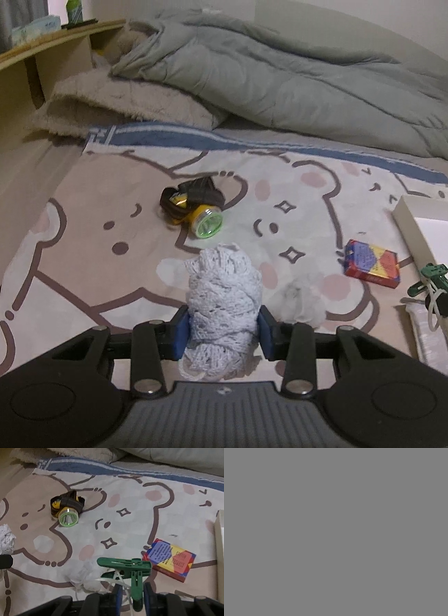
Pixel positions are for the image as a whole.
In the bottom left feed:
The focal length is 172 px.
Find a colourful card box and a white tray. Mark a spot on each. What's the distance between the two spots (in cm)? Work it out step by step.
Colourful card box: at (171, 560), depth ≈ 31.4 cm
White tray: at (219, 545), depth ≈ 31.2 cm
Gap across the image ≈ 10.4 cm
Depth gap = 31.4 − 31.2 = 0.2 cm
Total distance = √(gap across the image² + depth gap²) = √(10.4² + 0.2²) = 10.4 cm
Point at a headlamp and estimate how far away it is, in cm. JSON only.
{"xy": [67, 512], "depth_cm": 38.6}
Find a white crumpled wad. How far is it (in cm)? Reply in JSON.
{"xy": [84, 575], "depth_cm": 27.5}
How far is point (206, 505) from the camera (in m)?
0.420
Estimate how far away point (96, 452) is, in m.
0.573
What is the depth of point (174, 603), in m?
0.083
